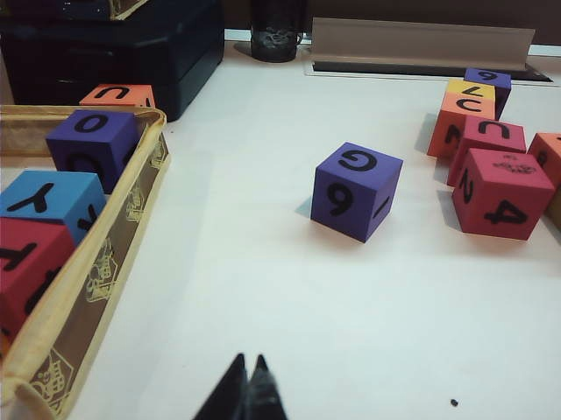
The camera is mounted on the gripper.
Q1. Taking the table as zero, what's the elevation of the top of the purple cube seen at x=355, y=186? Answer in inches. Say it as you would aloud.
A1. two inches

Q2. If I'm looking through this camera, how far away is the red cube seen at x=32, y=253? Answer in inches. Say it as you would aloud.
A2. eight inches

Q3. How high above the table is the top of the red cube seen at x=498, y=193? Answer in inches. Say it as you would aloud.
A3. two inches

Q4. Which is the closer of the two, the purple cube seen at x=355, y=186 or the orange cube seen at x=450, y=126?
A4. the purple cube

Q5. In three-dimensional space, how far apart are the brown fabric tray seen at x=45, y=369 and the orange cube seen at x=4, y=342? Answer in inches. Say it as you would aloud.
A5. two inches

